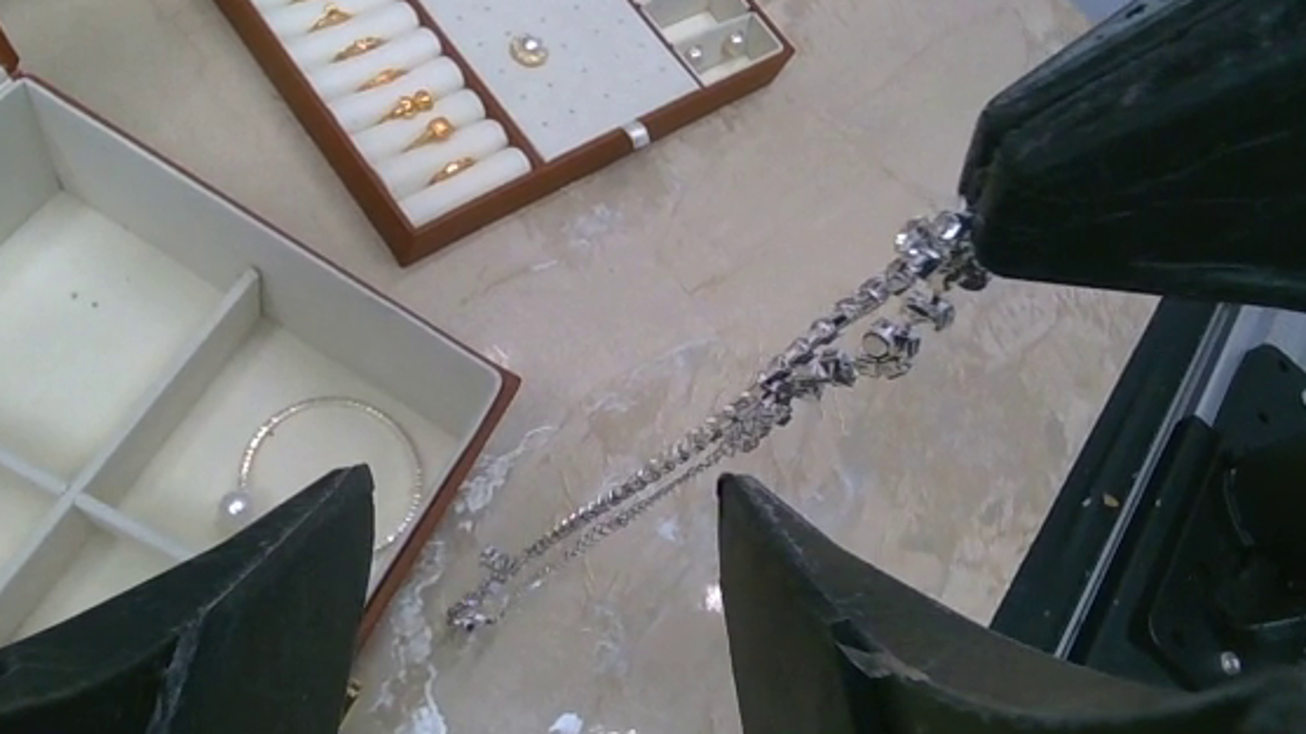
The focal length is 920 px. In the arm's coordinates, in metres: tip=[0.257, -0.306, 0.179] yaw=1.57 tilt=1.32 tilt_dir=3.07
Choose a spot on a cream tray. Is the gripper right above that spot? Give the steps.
Cream tray: pixel (481, 24)
Where the gripper would land: (416, 644)
Offset right in the image ≈ 0.003 m
Offset up in the image ≈ 0.238 m
Image right, in the arm's axes = (cos(yaw), sin(yaw)) = (cos(1.57), sin(1.57)) = (0.001, 1.000)
Image up, in the arm's axes = (-sin(yaw), cos(yaw)) = (-1.000, 0.001)
Move = offset right * image right + offset up * image up = 0.003 * (0.001, 1.000) + 0.238 * (-1.000, 0.001) = (-0.238, 0.003) m
New position = tip + move = (0.257, -0.306) + (-0.238, 0.003) = (0.019, -0.303) m
Distance to move = sqrt((-0.238)^2 + 0.003^2) = 0.238 m
Lined up (within 0.02 m)? 0.238 >= 0.02, so no
